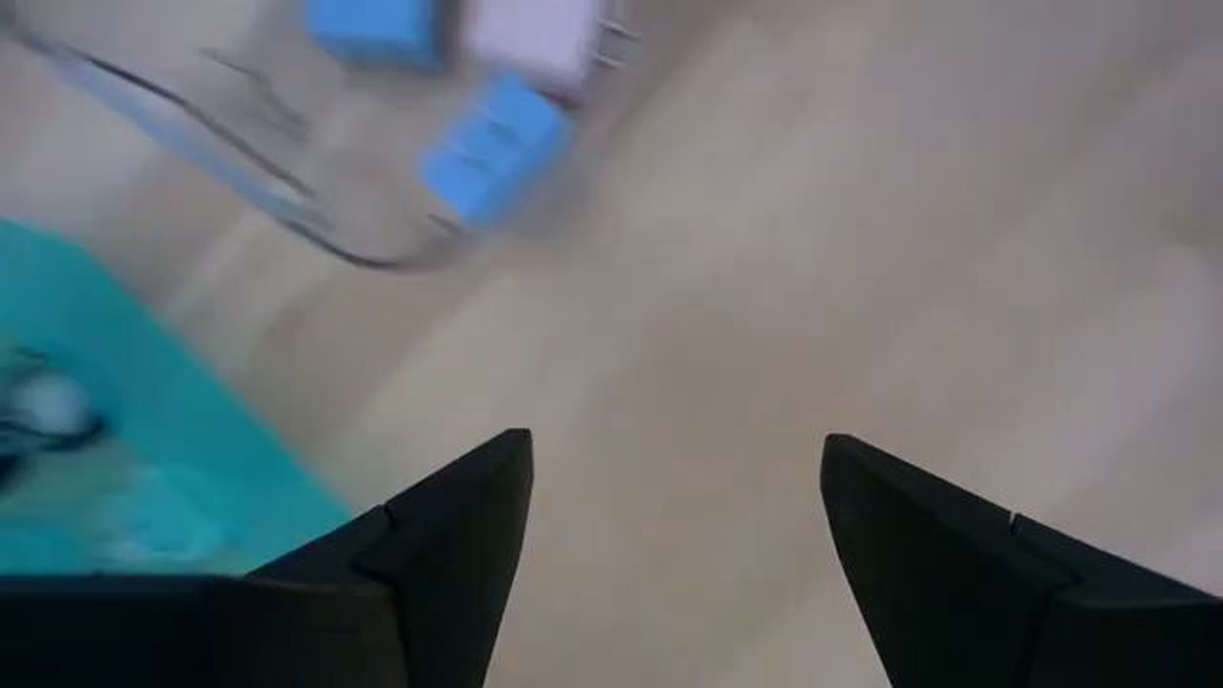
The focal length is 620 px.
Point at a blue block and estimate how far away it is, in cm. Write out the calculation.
Pixel: (507, 140)
Endpoints: (447, 203), (545, 99)
Span in pixels = √((545 - 447)² + (203 - 99)²) = 143 px
True span ≈ 4.6 cm
Depth = focal length × true span / span in pixels = 620 × 4.6 / 143 = 19.9 cm
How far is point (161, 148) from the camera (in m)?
0.261
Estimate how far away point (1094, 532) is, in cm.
25.4
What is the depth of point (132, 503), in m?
0.270
